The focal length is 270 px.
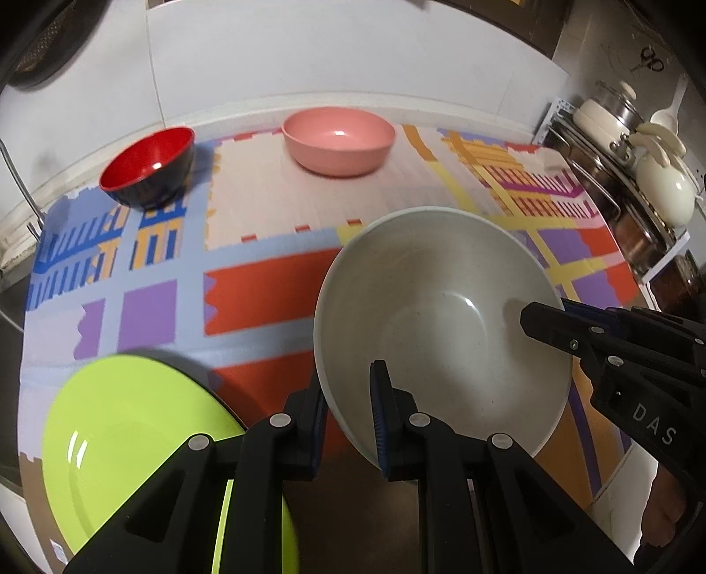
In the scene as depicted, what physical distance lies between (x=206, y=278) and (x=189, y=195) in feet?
0.41

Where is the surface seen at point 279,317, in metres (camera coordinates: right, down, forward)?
(-0.050, 0.012, 0.187)

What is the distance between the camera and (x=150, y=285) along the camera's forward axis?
0.19m

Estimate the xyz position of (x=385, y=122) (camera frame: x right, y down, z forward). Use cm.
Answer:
(4.2, -20.7, 26.5)

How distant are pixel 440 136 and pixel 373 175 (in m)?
0.18

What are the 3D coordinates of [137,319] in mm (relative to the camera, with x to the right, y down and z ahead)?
(-171, 16, 169)

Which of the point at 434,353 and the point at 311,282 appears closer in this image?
the point at 434,353

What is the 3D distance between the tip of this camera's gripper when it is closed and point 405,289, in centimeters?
5.2

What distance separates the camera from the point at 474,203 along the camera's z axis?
28.5 centimetres

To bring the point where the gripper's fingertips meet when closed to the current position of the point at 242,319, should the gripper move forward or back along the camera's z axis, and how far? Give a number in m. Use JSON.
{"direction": "forward", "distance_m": 0.052}

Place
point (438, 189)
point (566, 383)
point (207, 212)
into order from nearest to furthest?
point (566, 383) → point (207, 212) → point (438, 189)

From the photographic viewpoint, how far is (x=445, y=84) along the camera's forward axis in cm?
31.1

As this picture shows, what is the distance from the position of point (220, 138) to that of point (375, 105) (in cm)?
22.5

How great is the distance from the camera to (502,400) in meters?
0.12

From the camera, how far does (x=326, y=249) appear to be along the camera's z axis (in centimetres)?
22.2

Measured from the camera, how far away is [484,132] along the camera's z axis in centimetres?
39.2

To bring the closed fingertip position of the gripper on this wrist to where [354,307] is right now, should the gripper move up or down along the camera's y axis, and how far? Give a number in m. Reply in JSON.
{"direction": "up", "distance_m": 0.031}

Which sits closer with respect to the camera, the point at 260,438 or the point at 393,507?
the point at 260,438

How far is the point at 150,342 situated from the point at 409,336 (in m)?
0.18

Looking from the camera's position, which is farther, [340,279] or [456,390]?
[456,390]

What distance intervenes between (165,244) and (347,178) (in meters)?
0.20

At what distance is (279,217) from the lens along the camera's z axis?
0.23 meters

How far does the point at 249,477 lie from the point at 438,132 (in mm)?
469

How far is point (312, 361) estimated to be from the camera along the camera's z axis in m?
0.17

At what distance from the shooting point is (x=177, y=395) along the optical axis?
0.421 ft

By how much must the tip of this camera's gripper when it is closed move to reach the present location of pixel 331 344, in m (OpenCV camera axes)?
(-0.007, -0.017, -0.024)

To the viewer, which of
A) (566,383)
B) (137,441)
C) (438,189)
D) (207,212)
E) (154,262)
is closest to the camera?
(566,383)
